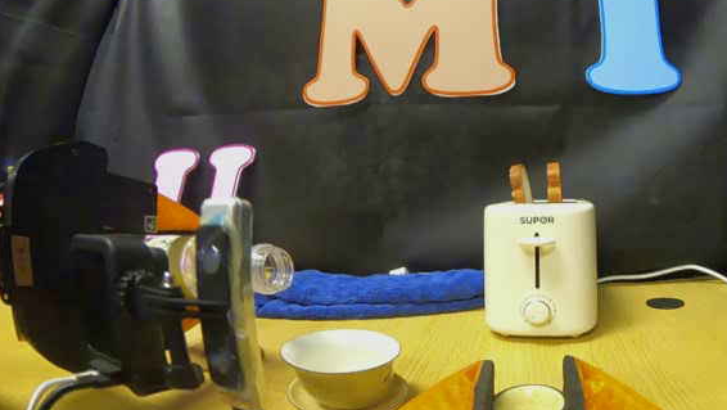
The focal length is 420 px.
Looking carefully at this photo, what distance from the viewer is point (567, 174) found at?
0.62m

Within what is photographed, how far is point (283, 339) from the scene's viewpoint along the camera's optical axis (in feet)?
1.57

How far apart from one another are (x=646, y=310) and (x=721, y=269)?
0.22 meters

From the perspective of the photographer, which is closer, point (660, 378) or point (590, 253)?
point (660, 378)

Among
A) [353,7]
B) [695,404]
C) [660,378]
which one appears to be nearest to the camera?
[695,404]

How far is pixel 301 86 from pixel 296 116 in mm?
66

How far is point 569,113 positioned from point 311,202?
52.3 centimetres

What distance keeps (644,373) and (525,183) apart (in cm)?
32.5

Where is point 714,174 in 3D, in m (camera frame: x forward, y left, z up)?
(0.473, -0.546, 0.053)

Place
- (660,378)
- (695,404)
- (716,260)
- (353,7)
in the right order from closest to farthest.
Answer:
(695,404) < (660,378) < (716,260) < (353,7)

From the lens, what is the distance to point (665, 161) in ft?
1.70

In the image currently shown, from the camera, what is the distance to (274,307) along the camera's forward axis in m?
0.56

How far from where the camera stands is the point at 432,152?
2.350 ft

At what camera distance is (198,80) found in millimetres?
913

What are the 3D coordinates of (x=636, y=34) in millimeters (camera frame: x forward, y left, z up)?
(532, -440, 343)

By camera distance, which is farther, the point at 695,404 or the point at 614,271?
the point at 614,271

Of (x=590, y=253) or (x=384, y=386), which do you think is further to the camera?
(x=590, y=253)

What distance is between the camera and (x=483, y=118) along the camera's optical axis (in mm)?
669

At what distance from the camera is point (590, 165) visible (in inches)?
23.59

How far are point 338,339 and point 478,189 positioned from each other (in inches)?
18.27

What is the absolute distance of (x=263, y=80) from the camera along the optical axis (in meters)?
0.83

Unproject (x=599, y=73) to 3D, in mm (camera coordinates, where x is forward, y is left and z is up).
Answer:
(572, -379, 256)

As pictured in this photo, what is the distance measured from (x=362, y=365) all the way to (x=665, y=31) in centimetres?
73.0
